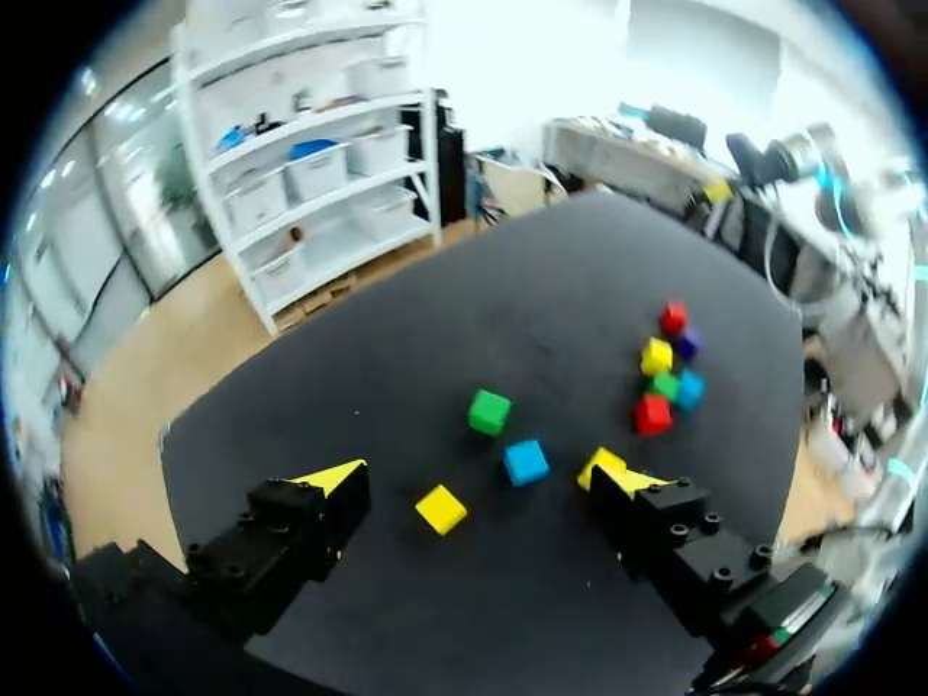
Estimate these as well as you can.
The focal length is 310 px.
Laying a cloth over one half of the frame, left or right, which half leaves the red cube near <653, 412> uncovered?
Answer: Left.
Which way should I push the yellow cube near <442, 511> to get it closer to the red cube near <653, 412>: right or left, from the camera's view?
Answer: Right.
